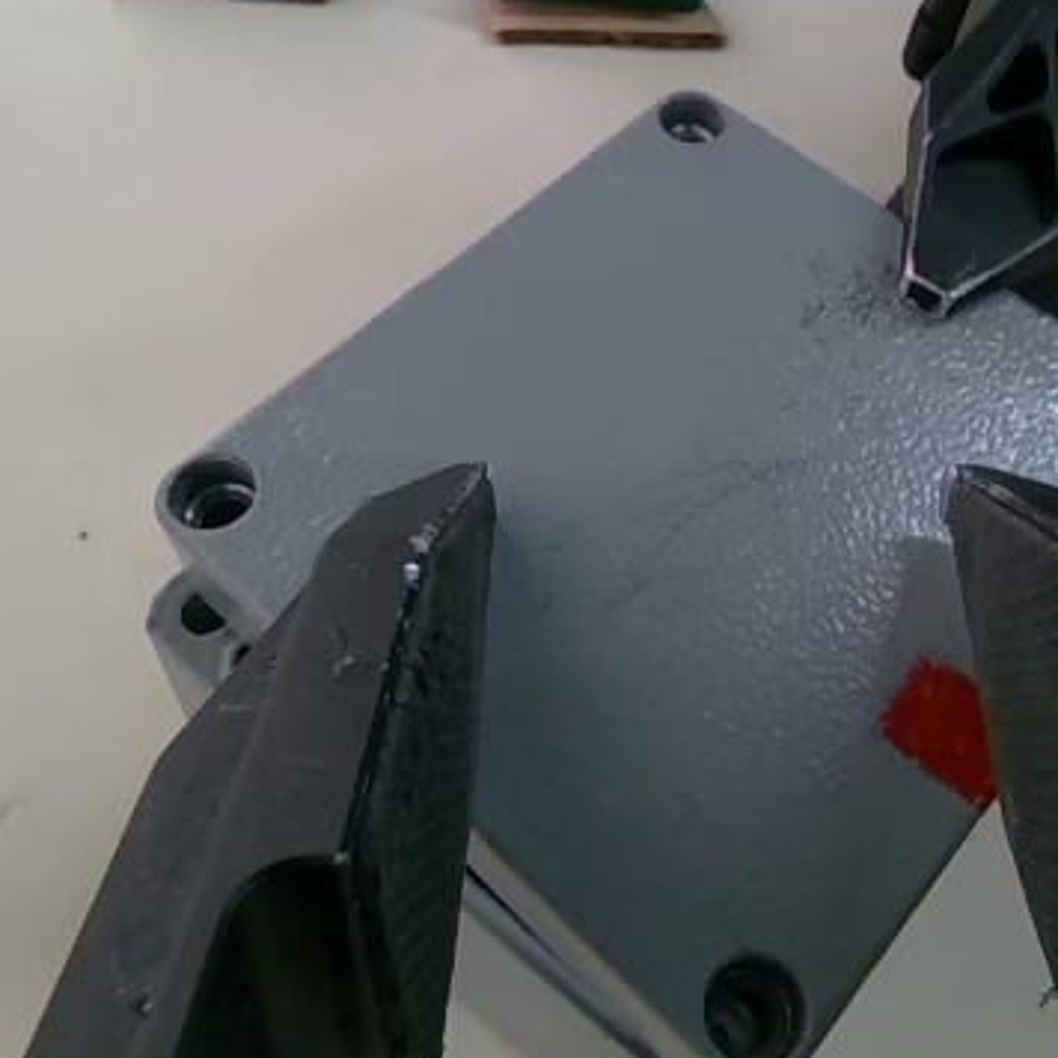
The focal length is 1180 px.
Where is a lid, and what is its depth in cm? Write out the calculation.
Position in the image: (699, 563)
Edge pixels: (355, 335), (988, 787)
Apparent size = sqrt((988 - 355)**2 + (787 - 335)**2) = 778 px
Actual size ~ 6.9 cm
Depth = focal length * actual size / apparent size = 1180 * 6.9 / 778 = 10.5 cm
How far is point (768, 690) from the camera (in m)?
0.096
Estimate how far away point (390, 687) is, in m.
0.067
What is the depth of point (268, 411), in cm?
10.6
